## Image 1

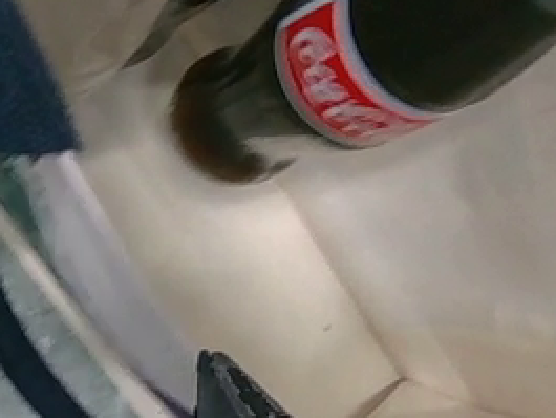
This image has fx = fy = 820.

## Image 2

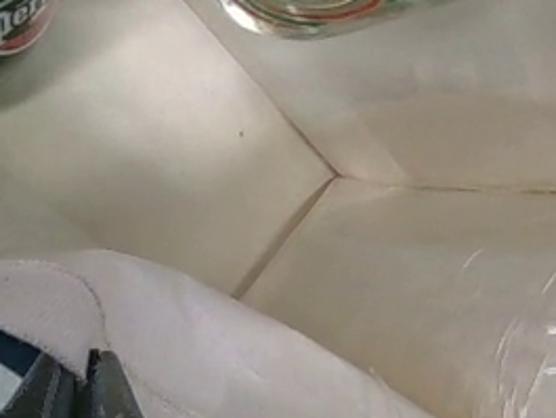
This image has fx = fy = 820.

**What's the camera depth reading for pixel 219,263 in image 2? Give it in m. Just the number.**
0.399

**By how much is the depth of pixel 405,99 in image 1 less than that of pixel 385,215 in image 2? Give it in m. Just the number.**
0.117

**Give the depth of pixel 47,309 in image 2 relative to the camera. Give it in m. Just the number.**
0.140

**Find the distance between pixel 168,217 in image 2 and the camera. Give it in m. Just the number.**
0.387

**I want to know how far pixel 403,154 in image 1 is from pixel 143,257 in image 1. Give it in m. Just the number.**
0.132

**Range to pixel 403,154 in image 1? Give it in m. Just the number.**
0.389

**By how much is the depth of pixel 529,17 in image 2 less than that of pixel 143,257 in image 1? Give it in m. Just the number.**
0.134

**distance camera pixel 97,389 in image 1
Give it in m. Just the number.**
0.394

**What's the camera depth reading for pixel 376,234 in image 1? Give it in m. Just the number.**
0.426

